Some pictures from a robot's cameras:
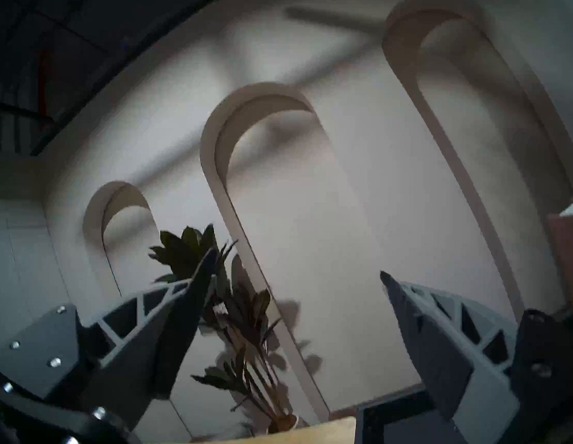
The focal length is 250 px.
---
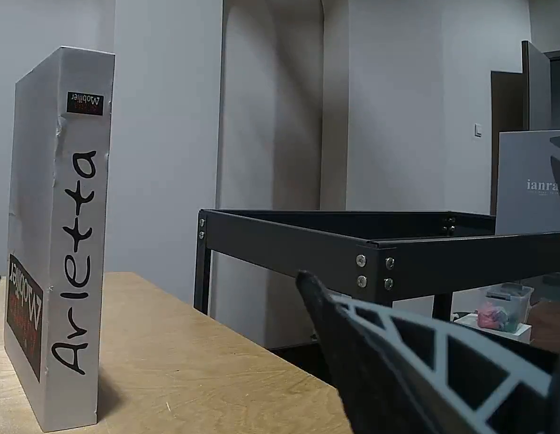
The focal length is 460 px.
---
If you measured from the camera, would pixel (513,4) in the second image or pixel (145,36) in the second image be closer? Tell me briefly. Pixel (145,36) in the second image is closest.
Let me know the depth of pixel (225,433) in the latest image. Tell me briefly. Roughly 0.34 m from the viewpoint.
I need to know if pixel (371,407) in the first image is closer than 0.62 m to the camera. Yes
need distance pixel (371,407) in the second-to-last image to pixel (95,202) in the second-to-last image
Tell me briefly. Roughly 2.35 m.
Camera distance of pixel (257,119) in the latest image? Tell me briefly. The depth is 2.32 m.
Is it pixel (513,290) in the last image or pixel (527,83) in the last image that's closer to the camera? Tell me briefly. Pixel (513,290) in the last image is the nearer one.
